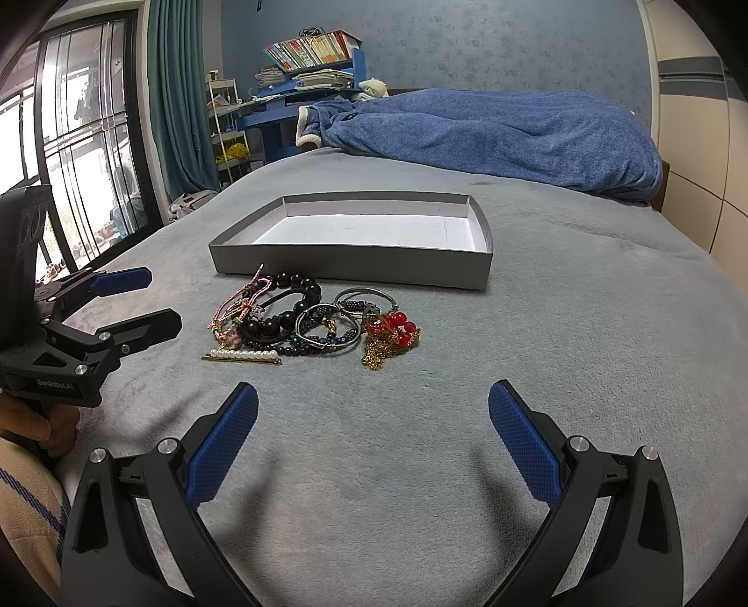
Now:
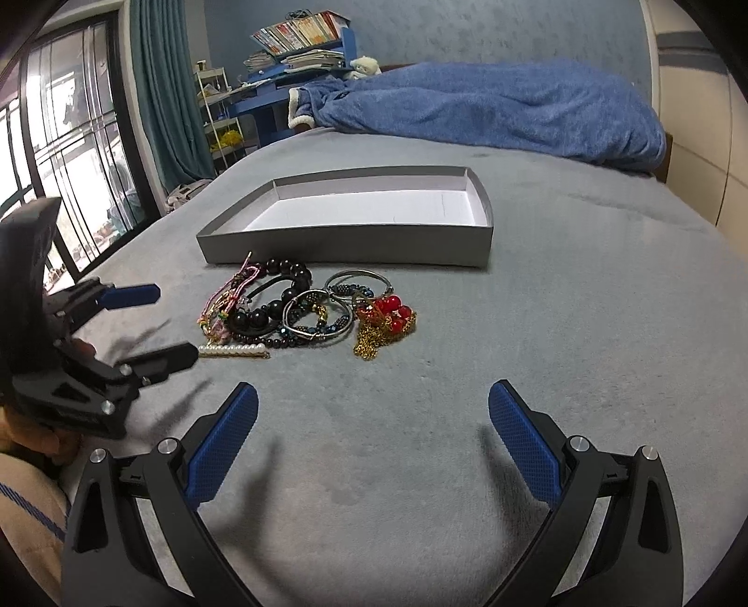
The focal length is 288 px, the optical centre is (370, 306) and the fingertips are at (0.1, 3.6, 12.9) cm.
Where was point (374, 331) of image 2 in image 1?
[381, 344]
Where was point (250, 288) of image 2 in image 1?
[262, 299]
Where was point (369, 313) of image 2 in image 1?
[376, 327]
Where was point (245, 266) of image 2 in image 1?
[257, 278]
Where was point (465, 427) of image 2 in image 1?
[465, 432]
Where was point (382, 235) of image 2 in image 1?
[387, 256]
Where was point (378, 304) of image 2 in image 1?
[386, 319]
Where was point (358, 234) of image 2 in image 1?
[365, 254]
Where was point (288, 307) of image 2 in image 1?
[300, 318]
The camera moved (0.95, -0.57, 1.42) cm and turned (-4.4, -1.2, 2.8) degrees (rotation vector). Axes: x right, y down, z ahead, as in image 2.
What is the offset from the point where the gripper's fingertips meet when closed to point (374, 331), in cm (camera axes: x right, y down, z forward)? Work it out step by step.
Same point in image 1: (381, 344)
Lens distortion: small
Corrected for the turn = (381, 344) rotated by (4.4, 1.2, -2.8) degrees = (388, 321)
Shift in x = 388 - 374 = 14 px
Pixels from centre = 388 - 370 = 18 px
Depth = (focal length * move right - pixels from centre * move ahead) / shift = (288 * 0.95 - 18 * 1.42) / 14 = (273.6 - 25.56) / 14 = 248.04 / 14 = 17.7 cm
Right of the camera = (x - centre x) * depth / focal length = (374 - 370) * 17.7 / 288 = 0.2 cm
Down from the camera = (y - centre y) * depth / focal length = (331 - 306) * 17.7 / 288 = 1.5 cm
Offset = (right, down, depth) - fingertips = (0.2, 1.5, 17.7) - (0.1, 3.6, 12.9) = (0.1, -2.1, 4.8) cm
Would the fingertips close on that exact spot? no
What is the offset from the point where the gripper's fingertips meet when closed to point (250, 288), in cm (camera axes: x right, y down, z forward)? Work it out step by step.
Same point in image 1: (262, 299)
Lens distortion: too large to triangulate
Depth by eye ≈ 23.9 cm
Right of the camera ≈ -10.6 cm
Down from the camera ≈ -1.6 cm
Offset = (right, down, depth) - fingertips = (-10.6, -1.6, 23.9) - (0.1, 3.6, 12.9) = (-10.7, -5.2, 11.0) cm
Would the fingertips close on that exact spot? no
